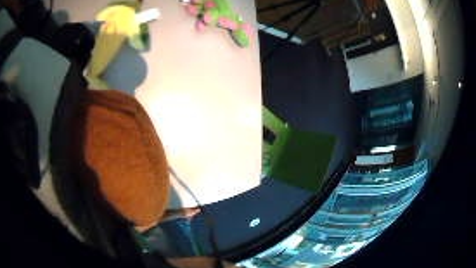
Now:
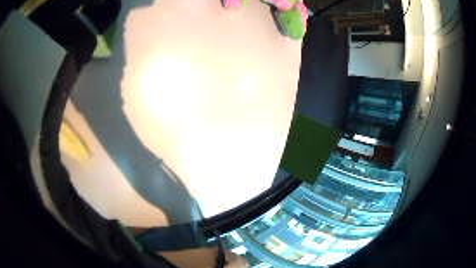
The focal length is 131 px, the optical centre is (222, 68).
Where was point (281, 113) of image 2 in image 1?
[248, 100]
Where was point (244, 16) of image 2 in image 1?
[211, 37]
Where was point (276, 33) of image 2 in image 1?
[234, 46]
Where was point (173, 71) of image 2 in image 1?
[172, 62]
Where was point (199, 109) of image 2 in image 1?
[185, 83]
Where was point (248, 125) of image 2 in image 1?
[218, 102]
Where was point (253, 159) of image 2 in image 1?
[229, 135]
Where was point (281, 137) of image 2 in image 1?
[254, 122]
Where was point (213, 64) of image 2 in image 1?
[193, 60]
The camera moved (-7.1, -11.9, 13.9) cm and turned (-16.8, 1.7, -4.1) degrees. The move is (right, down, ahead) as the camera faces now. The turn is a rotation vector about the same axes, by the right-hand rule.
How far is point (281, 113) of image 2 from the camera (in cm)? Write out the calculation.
Match in image 1: (248, 100)
Lens distortion: too large to triangulate
Depth by eye ~ 27.8 cm
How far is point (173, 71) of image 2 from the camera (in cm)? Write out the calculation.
Match in image 1: (172, 62)
Lens distortion: small
With the camera's turn undone = (172, 62) rotated by (16.8, -1.7, 4.1) degrees = (166, 17)
Shift in y = 17 - 71 = -54 px
Pixels from centre = 17 - 68 = -51 px
Depth = (focal length * move down - pixels from centre * move ahead) / shift = (131 * (-11.9) - (-51) * 13.9) / (-54) = (-1558.9 - (-708.9)) / (-54) = -850 / (-54) = 15.7 cm
